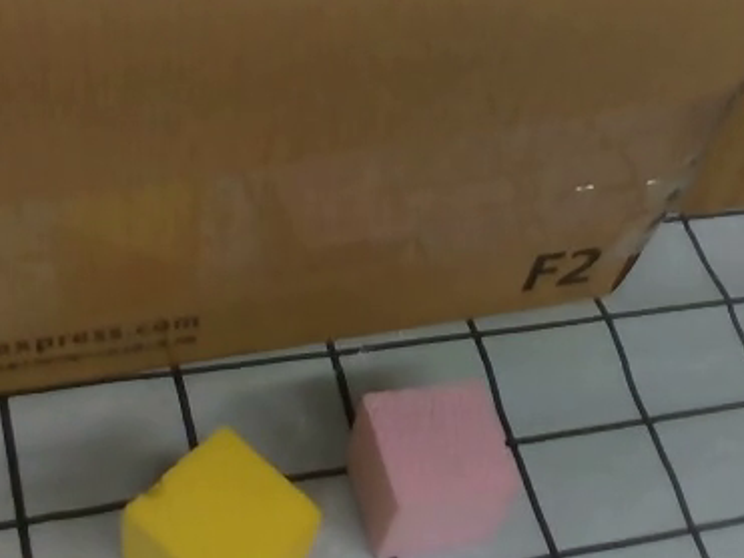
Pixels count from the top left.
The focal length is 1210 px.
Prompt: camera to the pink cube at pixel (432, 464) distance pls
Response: roughly 0.327 m

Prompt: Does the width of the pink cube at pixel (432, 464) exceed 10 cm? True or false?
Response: false

